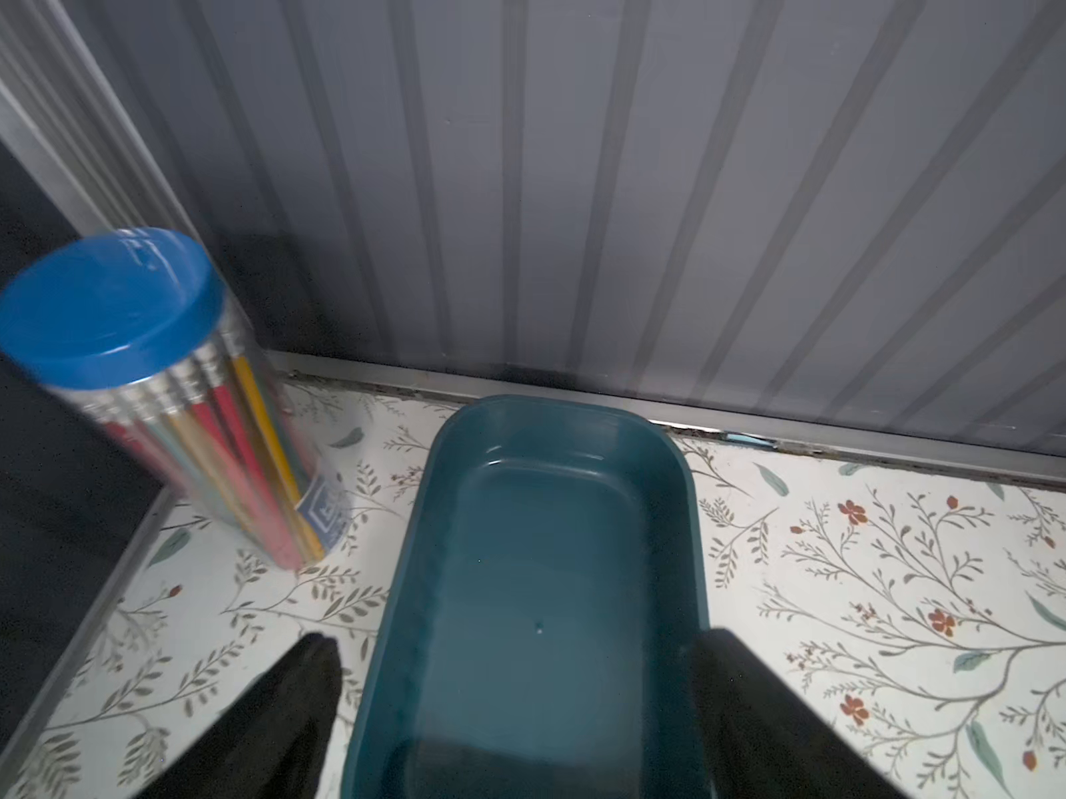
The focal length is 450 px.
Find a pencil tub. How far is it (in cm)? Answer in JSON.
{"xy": [118, 320], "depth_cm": 15.1}
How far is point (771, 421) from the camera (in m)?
0.376
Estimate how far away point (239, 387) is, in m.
0.191
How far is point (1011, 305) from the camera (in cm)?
28.8
